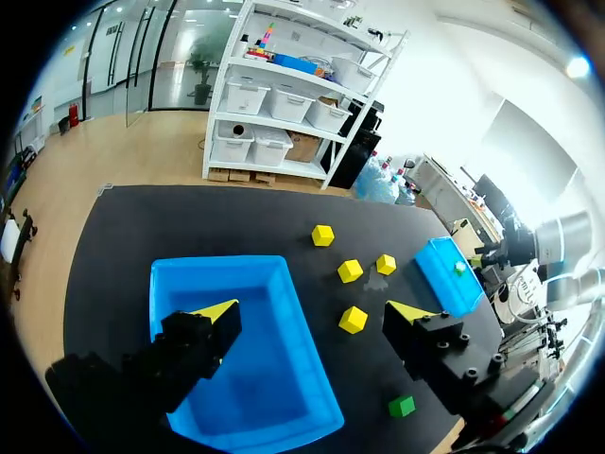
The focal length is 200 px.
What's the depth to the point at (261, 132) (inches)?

~54.5 inches

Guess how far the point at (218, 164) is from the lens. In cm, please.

~133.2 centimeters

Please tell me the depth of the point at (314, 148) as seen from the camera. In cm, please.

~167.6 centimeters

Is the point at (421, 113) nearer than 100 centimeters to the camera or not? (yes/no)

no

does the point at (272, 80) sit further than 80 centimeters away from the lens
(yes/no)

yes

